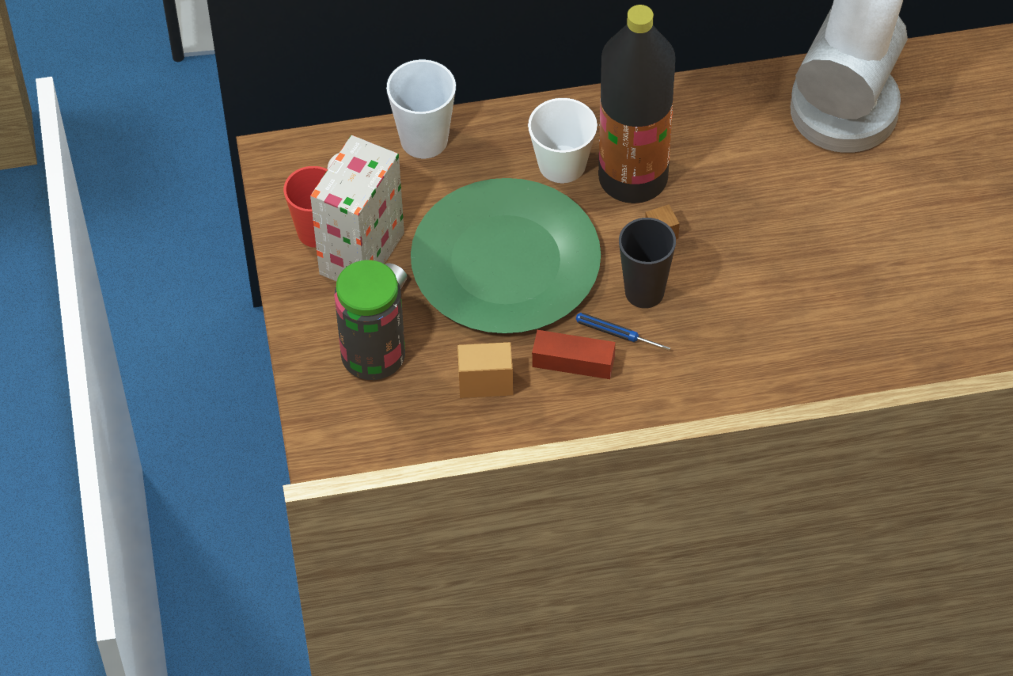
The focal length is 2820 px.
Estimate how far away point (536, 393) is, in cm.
337.4
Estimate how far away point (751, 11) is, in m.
4.005
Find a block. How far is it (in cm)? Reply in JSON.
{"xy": [485, 370], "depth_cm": 332.3}
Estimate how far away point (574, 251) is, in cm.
347.7
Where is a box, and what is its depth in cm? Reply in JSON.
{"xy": [358, 207], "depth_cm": 332.7}
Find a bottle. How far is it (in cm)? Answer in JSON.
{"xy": [635, 110], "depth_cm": 337.4}
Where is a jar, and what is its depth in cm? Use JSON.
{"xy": [369, 320], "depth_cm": 327.5}
